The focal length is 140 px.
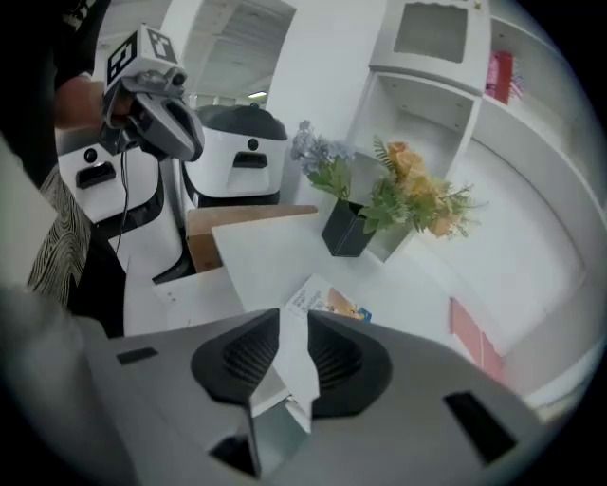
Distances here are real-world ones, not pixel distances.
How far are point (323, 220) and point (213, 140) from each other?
1.780ft

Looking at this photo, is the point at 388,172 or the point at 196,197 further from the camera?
the point at 196,197

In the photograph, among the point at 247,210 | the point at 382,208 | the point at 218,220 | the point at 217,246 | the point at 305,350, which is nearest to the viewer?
the point at 305,350

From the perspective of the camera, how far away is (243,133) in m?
0.490

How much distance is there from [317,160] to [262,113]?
471 millimetres

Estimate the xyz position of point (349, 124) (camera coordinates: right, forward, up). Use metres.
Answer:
(0.242, 0.540, 0.552)

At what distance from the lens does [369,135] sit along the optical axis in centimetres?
36.8

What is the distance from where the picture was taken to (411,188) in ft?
0.509

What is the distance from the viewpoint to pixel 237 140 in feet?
1.626

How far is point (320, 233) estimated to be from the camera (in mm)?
412

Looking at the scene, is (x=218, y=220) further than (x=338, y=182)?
Yes

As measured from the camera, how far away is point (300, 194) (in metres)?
0.908

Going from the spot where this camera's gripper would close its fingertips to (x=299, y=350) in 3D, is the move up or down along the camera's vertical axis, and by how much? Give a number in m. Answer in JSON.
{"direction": "down", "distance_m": 0.101}

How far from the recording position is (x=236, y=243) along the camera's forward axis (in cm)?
29.4

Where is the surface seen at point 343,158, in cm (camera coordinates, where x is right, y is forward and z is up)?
(10.1, 27.9, 18.5)

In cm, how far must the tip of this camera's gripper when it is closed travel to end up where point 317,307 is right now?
12.2

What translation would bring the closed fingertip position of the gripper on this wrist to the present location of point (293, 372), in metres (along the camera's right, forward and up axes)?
(0.001, 0.044, -0.119)

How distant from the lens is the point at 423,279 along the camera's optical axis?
1.275 feet

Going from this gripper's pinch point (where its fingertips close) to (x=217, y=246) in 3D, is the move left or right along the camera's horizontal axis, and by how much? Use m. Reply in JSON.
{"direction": "left", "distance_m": 0.158}

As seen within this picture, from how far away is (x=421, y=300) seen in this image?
0.312 meters

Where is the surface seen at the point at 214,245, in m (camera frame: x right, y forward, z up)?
(-0.285, 0.453, -0.010)

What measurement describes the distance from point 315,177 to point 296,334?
0.314m

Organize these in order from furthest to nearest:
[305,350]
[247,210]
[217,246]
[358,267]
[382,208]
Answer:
[247,210] → [358,267] → [217,246] → [382,208] → [305,350]

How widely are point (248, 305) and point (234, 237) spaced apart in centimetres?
15.9

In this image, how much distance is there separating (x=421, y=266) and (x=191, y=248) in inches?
32.80

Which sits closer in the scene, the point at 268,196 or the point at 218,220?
the point at 218,220

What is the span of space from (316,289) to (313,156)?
0.264m
